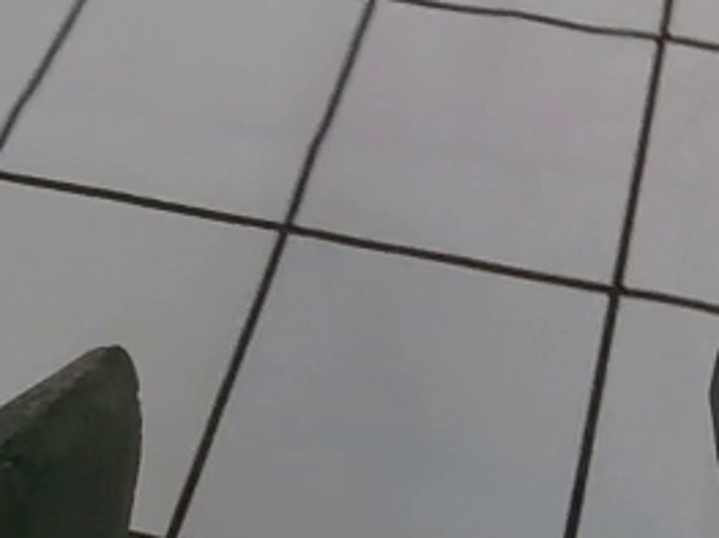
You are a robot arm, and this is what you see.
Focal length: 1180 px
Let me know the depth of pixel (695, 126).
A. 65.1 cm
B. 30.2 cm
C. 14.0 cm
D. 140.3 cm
B
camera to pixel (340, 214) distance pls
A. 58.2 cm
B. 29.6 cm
B
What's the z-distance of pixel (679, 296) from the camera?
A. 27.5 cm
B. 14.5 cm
A
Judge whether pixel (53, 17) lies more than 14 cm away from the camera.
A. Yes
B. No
A
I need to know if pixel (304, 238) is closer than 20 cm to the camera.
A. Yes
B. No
B
